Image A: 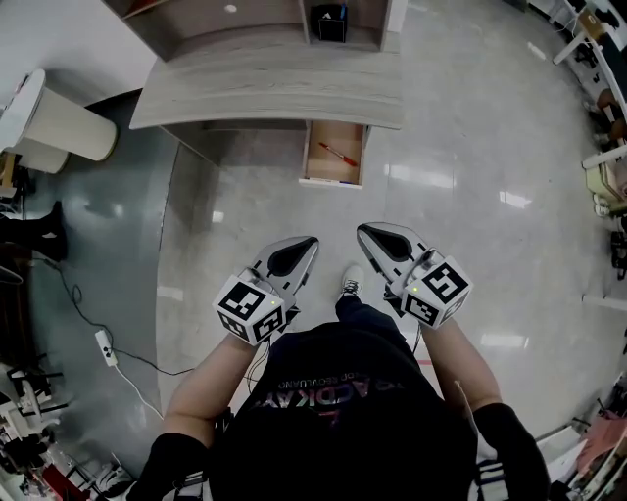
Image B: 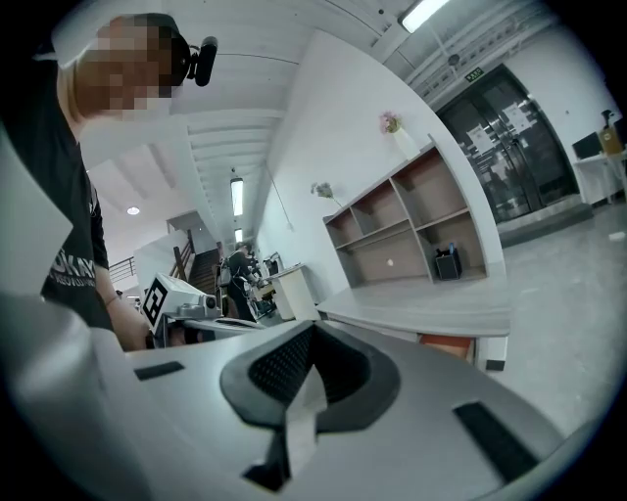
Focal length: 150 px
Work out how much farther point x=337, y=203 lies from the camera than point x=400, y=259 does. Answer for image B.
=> 23.6 cm
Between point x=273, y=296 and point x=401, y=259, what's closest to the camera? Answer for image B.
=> point x=401, y=259
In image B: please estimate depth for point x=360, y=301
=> 54.1 cm
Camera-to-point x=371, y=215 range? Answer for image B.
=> 61.7 cm
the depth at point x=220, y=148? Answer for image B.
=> 108.2 cm
